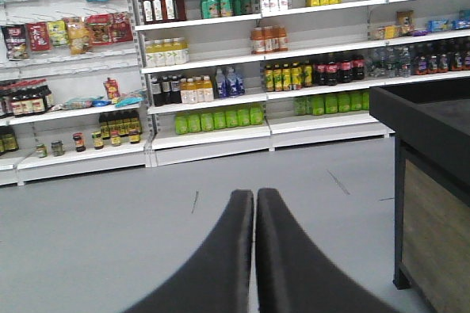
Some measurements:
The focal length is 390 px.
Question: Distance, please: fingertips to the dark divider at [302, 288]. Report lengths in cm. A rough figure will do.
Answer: The dark divider at [302, 288] is 5 centimetres away.

